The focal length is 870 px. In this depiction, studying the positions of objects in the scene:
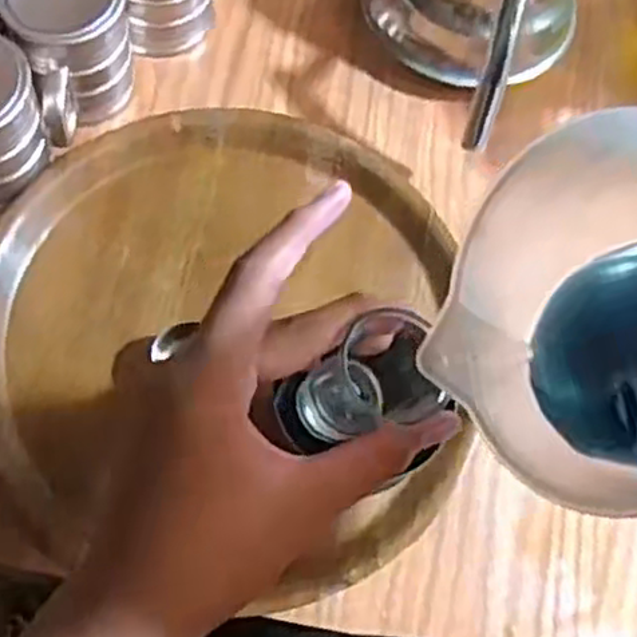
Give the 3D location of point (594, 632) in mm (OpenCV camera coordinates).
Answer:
(143, 164, 483)

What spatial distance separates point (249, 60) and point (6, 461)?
30.5 centimetres

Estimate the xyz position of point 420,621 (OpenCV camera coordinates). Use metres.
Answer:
(0.052, 0.158, 0.472)

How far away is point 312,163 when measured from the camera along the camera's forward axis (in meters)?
0.546

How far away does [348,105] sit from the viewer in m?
0.579

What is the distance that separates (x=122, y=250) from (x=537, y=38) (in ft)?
1.015

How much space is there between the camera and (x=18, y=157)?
50.0cm

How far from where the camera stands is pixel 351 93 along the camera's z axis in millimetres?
582

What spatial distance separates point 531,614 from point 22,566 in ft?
0.887

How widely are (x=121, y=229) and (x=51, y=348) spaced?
0.084m

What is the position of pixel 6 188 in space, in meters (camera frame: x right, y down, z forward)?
(-0.186, -0.078, 0.500)

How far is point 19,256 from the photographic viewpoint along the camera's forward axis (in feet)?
1.617

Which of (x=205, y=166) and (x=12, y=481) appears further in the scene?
(x=205, y=166)

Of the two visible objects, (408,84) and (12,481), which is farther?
(408,84)

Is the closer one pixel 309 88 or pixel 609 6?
pixel 309 88

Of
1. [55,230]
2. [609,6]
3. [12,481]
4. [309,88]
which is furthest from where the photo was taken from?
[609,6]

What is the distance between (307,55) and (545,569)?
35.1 cm

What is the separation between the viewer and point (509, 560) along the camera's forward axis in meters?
0.491

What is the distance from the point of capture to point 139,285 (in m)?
0.513

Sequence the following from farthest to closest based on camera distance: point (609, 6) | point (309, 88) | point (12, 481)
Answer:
1. point (609, 6)
2. point (309, 88)
3. point (12, 481)

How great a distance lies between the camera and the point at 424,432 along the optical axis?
0.331 m

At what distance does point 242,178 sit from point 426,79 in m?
0.145

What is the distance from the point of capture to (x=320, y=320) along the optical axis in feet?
1.057
